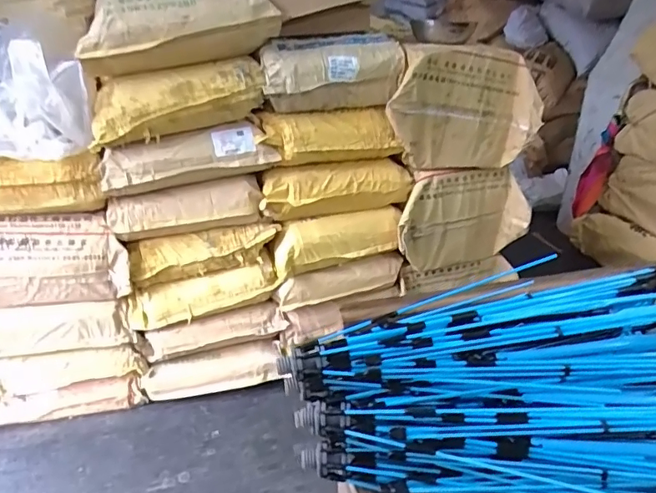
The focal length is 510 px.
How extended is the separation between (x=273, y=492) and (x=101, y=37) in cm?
108.5

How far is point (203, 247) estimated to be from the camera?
4.449ft

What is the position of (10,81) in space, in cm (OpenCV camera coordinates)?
(-71.0, -36.8, 112.9)

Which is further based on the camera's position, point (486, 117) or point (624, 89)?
point (624, 89)

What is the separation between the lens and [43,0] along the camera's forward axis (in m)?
1.20

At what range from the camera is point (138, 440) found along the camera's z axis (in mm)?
1334

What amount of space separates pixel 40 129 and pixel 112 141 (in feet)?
0.55

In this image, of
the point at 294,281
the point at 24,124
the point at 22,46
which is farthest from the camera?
the point at 294,281

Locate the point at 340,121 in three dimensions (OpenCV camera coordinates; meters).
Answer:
(0.032, -0.326, 1.318)

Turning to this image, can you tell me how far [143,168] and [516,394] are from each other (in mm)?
1040

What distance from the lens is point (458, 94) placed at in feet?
4.31

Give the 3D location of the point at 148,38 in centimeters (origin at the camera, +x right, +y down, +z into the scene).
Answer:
(-38.9, -45.0, 109.2)

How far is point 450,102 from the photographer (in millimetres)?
1321

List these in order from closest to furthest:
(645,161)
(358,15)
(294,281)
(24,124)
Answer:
(24,124), (358,15), (294,281), (645,161)

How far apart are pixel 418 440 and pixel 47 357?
1.25 meters

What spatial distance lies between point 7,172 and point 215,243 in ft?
1.64

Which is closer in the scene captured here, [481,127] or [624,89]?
[481,127]

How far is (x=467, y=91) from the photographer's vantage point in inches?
51.83

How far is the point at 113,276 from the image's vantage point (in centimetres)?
129.8

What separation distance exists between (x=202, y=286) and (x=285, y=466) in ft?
1.69

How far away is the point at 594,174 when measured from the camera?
6.568 feet

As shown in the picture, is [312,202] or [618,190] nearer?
[312,202]

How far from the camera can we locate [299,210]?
53.87 inches
